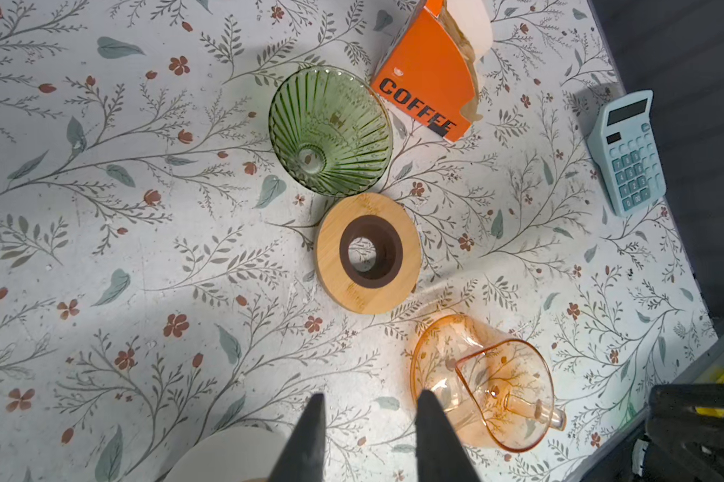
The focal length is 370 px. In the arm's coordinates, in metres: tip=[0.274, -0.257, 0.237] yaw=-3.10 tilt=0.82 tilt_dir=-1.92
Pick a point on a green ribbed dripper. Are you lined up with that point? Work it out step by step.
Green ribbed dripper: at (329, 118)
Where the gripper would land, going straight down: (261, 349)
Offset right in the image ~ 0.037 m
Offset up in the image ~ 0.177 m
Image right, in the arm's axes = (cos(yaw), sin(yaw)) = (cos(-3.10), sin(-3.10)) = (-0.999, -0.042)
Image up, in the arm's axes = (-sin(yaw), cos(yaw)) = (0.042, -0.999)
Move = offset right * image right + offset up * image up = 0.037 * (-0.999, -0.042) + 0.177 * (0.042, -0.999) = (-0.030, -0.178) m
Goal = tip + move = (0.274, -0.257) + (-0.030, -0.178) = (0.244, -0.435) m
Distance to move = sqrt((-0.030)**2 + (-0.178)**2) = 0.181 m
Lined up (within 0.02 m)? 0.181 >= 0.02, so no
